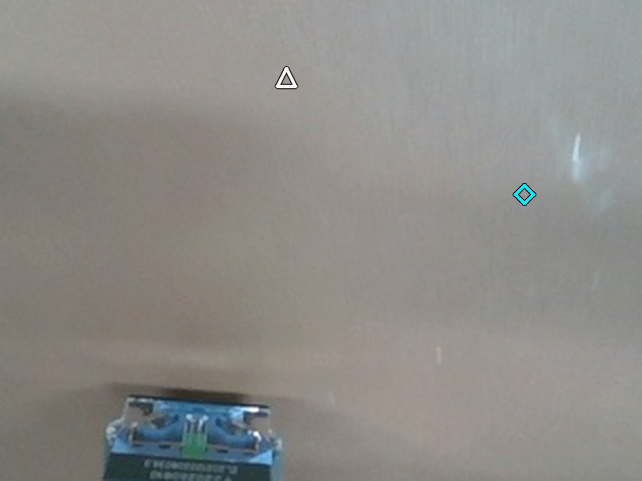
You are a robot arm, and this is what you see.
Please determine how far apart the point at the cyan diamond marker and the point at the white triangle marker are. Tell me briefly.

I'd say 0.060 m.

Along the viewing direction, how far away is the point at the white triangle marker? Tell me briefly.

Depth: 0.162 m.

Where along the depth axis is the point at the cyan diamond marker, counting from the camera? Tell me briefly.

I'd say 0.176 m.

